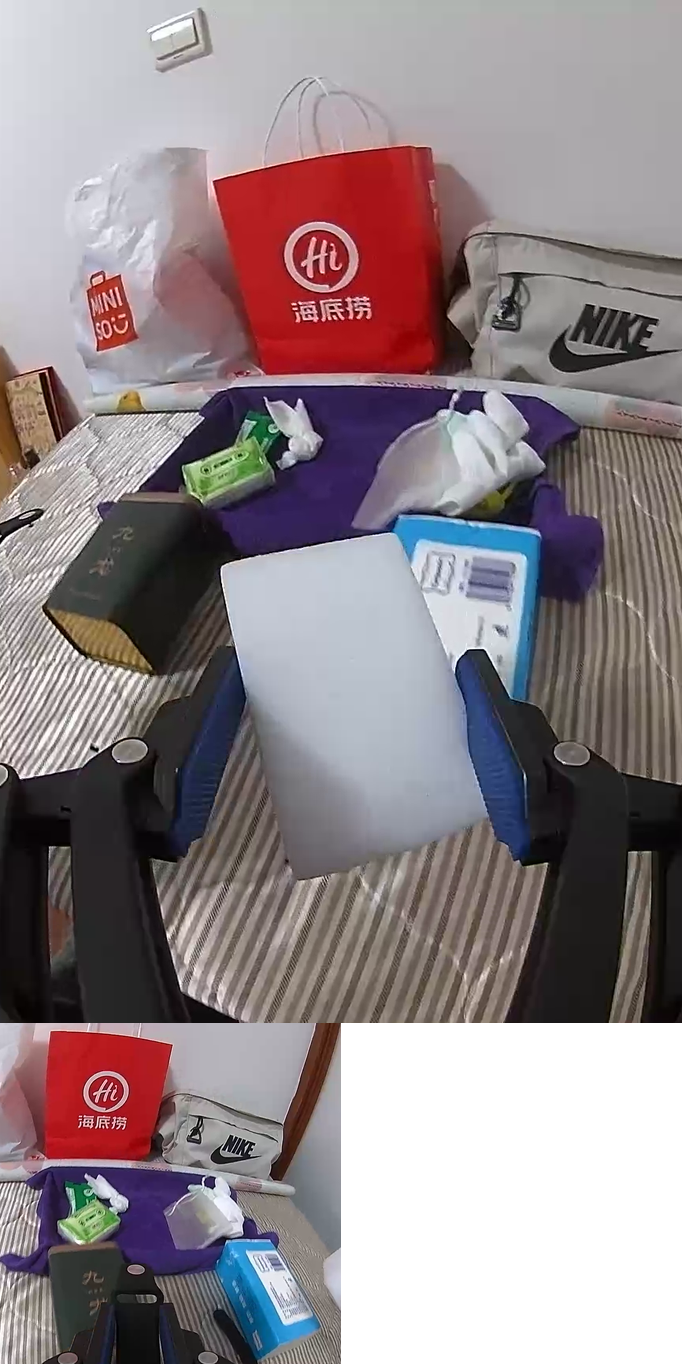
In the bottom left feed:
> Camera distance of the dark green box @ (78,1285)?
20.9cm.
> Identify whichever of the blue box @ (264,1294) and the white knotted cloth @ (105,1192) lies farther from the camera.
The white knotted cloth.
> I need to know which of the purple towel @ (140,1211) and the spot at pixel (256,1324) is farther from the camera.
The purple towel @ (140,1211).
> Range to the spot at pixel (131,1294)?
11.6cm.
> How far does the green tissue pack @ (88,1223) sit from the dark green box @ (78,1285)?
12.3cm.
